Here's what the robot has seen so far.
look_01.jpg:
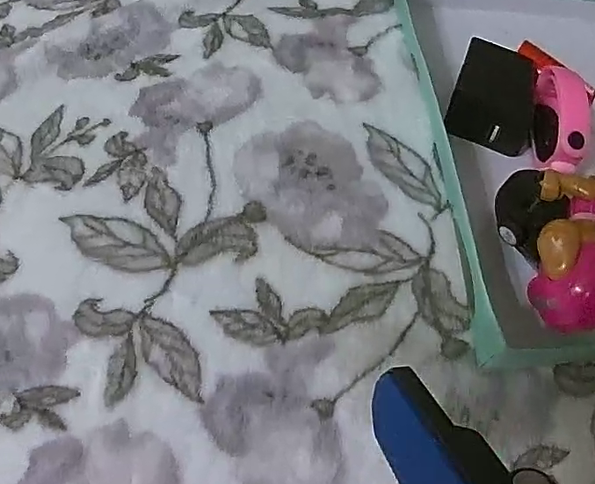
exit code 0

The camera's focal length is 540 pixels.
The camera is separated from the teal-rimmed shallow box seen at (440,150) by 25.0 centimetres.
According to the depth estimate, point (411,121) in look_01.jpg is 27.5 centimetres from the camera.
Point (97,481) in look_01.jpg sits 18.8 centimetres from the camera.
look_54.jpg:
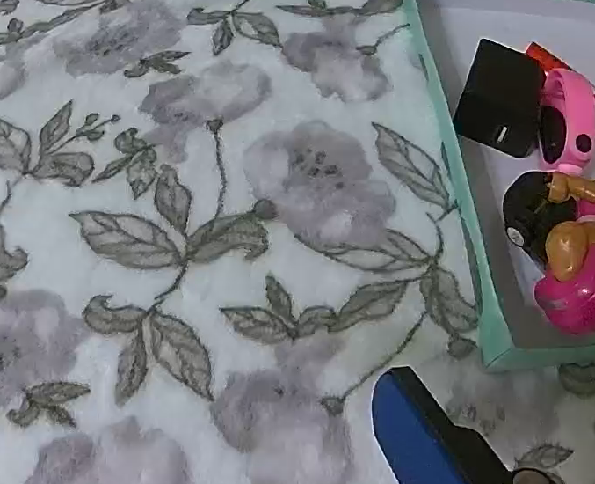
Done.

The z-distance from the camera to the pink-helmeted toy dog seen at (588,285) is 17.4 centimetres.
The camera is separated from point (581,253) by 17.7 centimetres.
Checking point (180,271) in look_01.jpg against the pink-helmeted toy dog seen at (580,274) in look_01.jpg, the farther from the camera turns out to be point (180,271) in look_01.jpg.
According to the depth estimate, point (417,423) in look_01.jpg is 9.8 centimetres from the camera.
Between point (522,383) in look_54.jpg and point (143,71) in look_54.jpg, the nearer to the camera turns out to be point (522,383) in look_54.jpg.
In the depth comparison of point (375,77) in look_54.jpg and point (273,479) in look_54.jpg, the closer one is point (273,479) in look_54.jpg.
